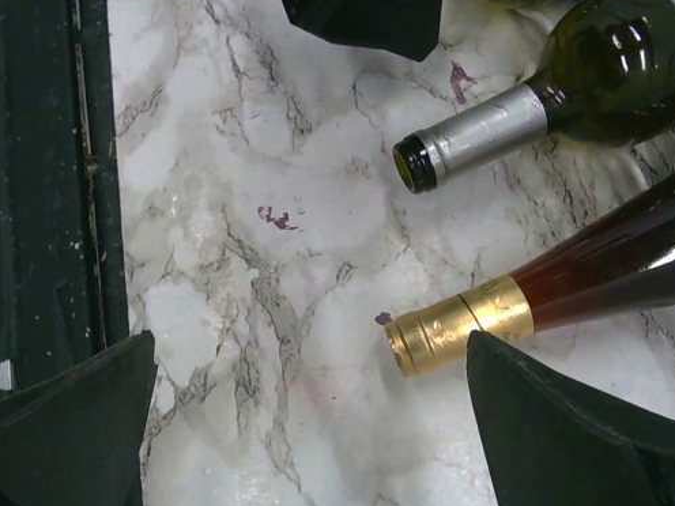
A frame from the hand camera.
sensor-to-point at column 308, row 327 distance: 28.5 cm.
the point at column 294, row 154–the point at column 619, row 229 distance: 17.4 cm.
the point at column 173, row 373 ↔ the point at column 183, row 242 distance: 7.3 cm.
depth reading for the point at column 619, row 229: 23.8 cm.
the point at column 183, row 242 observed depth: 30.3 cm.
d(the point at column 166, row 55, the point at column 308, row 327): 19.4 cm.
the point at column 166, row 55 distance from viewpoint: 33.6 cm.
